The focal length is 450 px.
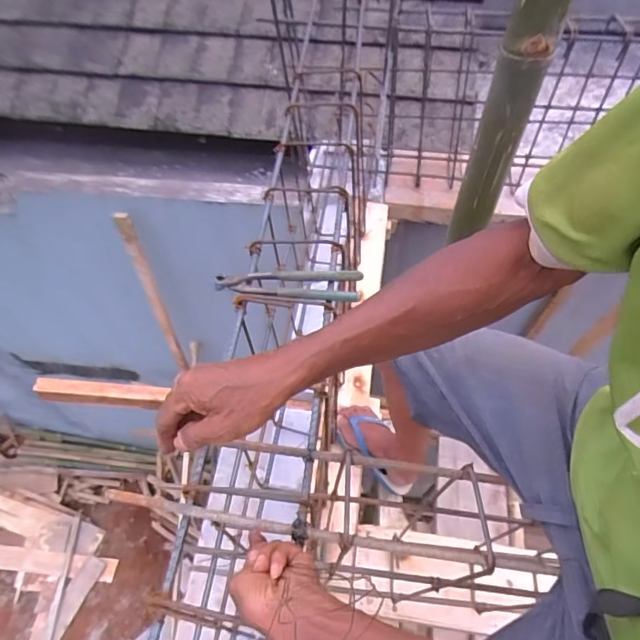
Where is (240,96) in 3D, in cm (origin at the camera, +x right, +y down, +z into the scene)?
(-40.3, -112.9, 229.4)

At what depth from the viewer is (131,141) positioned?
98.10 inches

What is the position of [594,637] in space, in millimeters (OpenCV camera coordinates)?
(235, 272, 389)

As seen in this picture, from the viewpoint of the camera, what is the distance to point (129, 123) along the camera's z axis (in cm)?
232.9

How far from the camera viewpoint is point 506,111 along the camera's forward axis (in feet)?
1.80

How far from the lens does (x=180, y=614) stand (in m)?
0.44

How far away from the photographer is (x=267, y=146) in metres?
2.37

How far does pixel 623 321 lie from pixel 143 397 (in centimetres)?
105.1

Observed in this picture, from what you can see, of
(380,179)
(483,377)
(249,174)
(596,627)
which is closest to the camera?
(596,627)

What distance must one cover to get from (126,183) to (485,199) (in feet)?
6.13

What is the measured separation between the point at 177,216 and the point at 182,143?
545mm

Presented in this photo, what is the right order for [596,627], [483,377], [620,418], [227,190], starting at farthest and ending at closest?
1. [227,190]
2. [483,377]
3. [596,627]
4. [620,418]

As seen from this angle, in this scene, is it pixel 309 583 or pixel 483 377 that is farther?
pixel 483 377

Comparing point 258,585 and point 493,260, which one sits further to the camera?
point 258,585

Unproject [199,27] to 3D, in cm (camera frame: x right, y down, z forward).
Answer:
(-63.4, -153.8, 238.7)

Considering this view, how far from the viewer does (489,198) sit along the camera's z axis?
65.6cm

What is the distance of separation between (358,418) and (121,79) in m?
2.32

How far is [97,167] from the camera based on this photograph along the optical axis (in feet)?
8.20

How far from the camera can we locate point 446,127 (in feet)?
6.63

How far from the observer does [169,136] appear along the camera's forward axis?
239.8cm

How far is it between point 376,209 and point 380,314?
1151 millimetres

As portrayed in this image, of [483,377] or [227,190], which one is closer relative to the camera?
[483,377]

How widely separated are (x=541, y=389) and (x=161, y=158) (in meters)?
2.54
